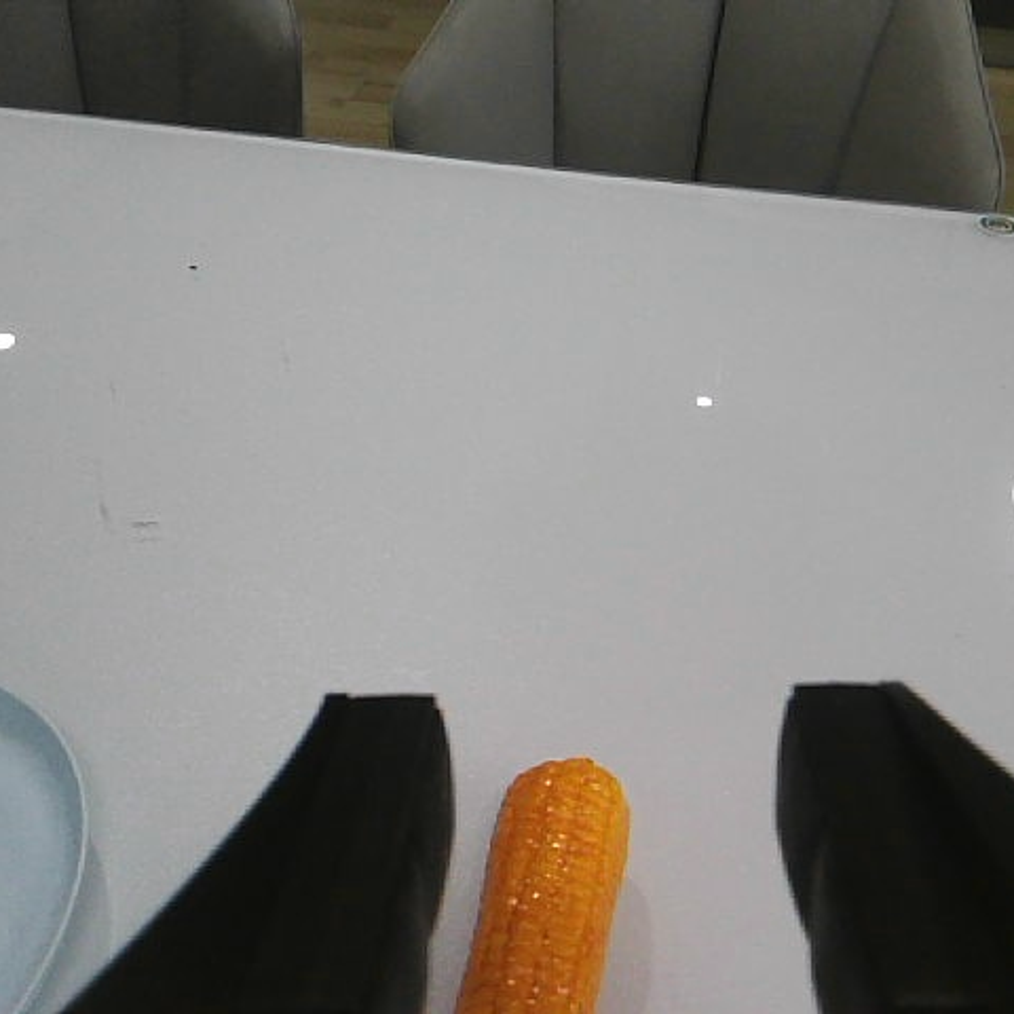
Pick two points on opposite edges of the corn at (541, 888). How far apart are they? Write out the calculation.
Real size ≈ 4.0 cm
Edges: (487, 877), (615, 905)
Size in the image = √((615 - 487)² + (905 - 877)²) = 131 px
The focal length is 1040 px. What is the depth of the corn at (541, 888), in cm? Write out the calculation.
Depth = focal length × real size / size in the image = 1040 × 4.0 / 131 = 31.8 cm
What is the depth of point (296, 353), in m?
0.575
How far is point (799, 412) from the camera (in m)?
0.563
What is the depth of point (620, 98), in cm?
86.9
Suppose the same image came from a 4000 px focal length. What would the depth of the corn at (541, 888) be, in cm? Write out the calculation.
Depth = focal length × real size / size in the image = 4000 × 4.0 / 131 = 122.1 cm
